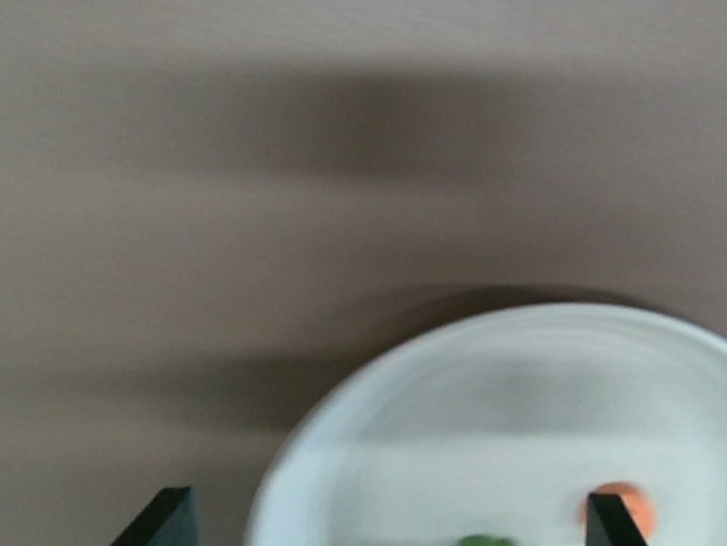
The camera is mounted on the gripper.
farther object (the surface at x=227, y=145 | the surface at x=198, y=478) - the surface at x=198, y=478
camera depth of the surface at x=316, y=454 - 22.1cm
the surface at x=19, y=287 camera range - 22.7cm
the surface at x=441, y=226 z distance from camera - 20.8cm
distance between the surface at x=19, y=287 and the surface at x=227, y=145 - 8.5cm
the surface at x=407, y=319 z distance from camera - 21.9cm
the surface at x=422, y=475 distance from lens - 23.2cm
